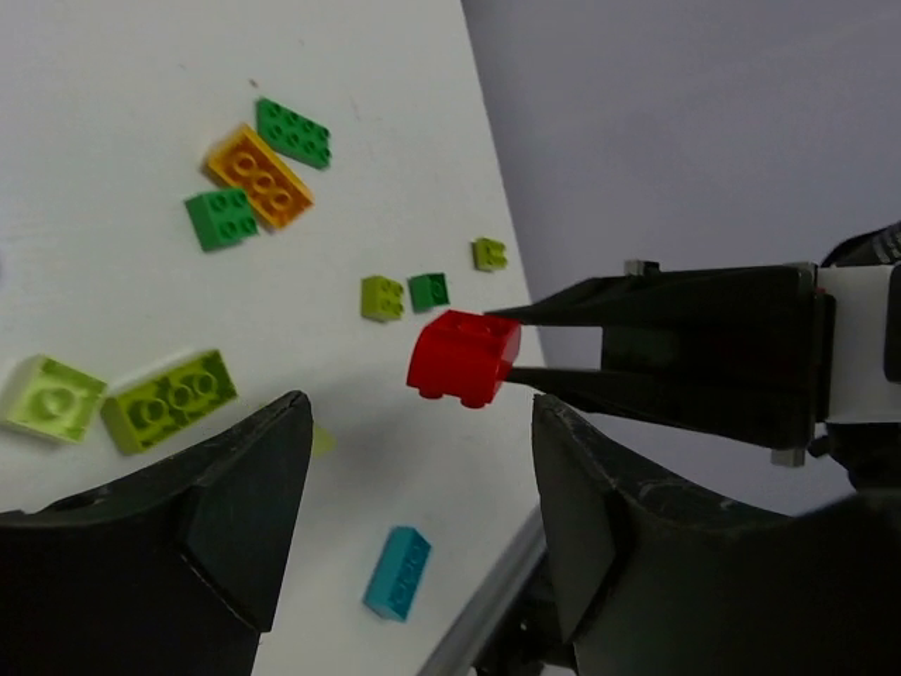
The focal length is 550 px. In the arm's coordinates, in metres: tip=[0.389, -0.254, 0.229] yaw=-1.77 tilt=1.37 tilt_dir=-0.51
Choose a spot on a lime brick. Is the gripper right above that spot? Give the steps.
Lime brick: pixel (51, 400)
Where the gripper would land: (60, 452)
Error right in the picture ≈ -0.015 m
Error up in the picture ≈ 0.020 m
Picture right, in the arm's axes = (cos(yaw), sin(yaw)) = (cos(-1.77), sin(-1.77)) = (-0.198, -0.980)
Picture up, in the arm's axes = (-sin(yaw), cos(yaw)) = (0.980, -0.198)
Move = error right × picture right + error up × picture up = -0.015 × (-0.198, -0.980) + 0.020 × (0.980, -0.198) = (0.023, 0.011) m
Goal = tip + move = (0.389, -0.254) + (0.023, 0.011) = (0.412, -0.243) m
Length of the move = √(0.023² + 0.011²) = 0.025 m
Lined up (within 0.02 m)? 0.025 ≥ 0.02, so no
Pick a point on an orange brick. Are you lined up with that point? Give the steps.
Orange brick: pixel (242, 161)
Where the gripper would land: (60, 452)
Error right in the picture ≈ 0.058 m
Error up in the picture ≈ 0.188 m
Picture right, in the arm's axes = (cos(yaw), sin(yaw)) = (cos(-1.77), sin(-1.77)) = (-0.198, -0.980)
Picture up, in the arm's axes = (-sin(yaw), cos(yaw)) = (0.980, -0.198)
Move = error right × picture right + error up × picture up = 0.058 × (-0.198, -0.980) + 0.188 × (0.980, -0.198) = (0.173, -0.094) m
Goal = tip + move = (0.389, -0.254) + (0.173, -0.094) = (0.562, -0.348) m
Length of the move = √(0.173² + (-0.094)²) = 0.197 m
Lined up (within 0.02 m)? 0.197 ≥ 0.02, so no
